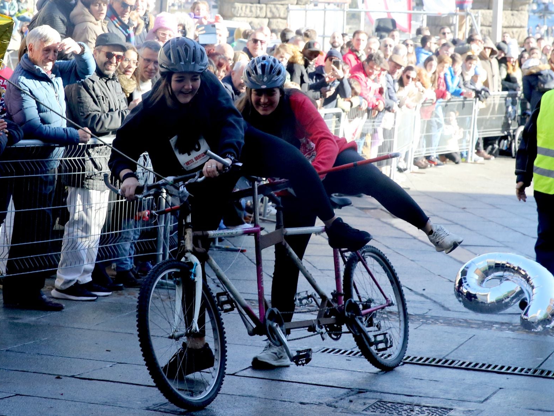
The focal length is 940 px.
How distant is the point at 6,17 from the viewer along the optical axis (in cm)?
461

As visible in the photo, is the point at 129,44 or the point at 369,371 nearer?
the point at 369,371

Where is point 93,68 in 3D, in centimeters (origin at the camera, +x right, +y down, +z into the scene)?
(-139, -106, 716)

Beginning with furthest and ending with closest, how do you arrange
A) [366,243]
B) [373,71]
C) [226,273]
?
[373,71], [226,273], [366,243]

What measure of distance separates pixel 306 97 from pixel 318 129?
0.24 meters

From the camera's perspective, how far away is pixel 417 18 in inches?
935

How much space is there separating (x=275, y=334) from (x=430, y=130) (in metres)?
9.94

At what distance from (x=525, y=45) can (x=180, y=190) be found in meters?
16.3

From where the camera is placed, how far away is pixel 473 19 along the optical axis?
20.8m

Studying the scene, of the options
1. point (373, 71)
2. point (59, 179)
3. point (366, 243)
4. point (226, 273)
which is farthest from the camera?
point (373, 71)

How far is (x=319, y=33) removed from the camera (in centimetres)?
1994

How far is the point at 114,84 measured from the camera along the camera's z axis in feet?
23.4

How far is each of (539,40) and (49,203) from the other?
1781cm

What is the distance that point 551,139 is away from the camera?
661 centimetres

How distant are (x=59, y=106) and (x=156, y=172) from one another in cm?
228

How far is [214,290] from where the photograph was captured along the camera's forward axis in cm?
710

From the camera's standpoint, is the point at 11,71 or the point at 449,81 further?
the point at 449,81

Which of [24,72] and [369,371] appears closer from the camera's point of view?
[369,371]

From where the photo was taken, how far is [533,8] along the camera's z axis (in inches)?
1626

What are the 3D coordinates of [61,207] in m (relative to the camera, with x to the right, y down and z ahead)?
(-1.42, 0.00, 6.25)

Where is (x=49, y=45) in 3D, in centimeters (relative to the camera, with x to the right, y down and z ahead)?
(-155, -111, 647)

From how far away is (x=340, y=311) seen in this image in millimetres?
5142

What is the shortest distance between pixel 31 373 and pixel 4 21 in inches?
70.6
